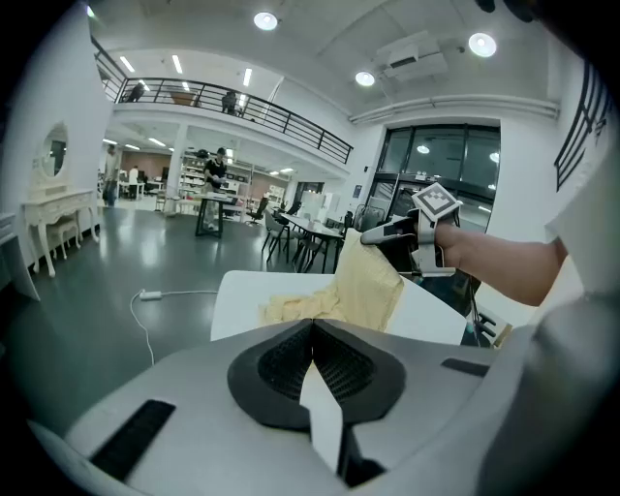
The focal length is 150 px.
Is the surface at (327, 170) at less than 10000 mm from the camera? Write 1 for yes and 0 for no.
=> 1
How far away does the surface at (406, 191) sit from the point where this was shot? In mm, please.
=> 3613 mm
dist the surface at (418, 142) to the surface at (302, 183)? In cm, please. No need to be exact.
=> 527 cm
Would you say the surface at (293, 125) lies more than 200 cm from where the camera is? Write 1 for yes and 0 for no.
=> 1
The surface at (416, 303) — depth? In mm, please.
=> 629 mm
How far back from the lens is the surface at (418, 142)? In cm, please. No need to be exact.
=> 329 cm
